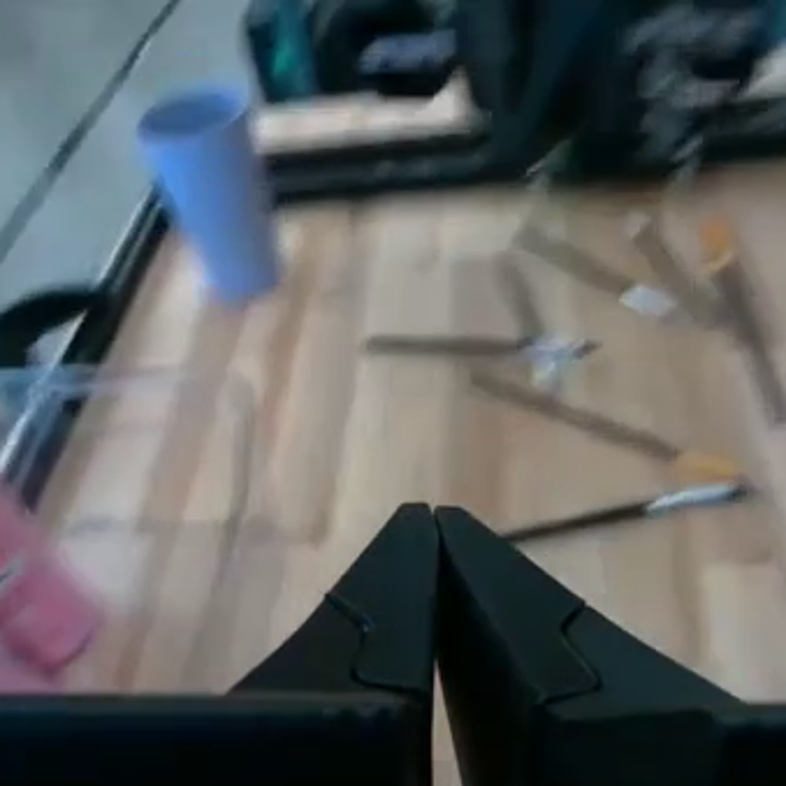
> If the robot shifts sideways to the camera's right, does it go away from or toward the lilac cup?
away from
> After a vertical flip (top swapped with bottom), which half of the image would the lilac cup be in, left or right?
left
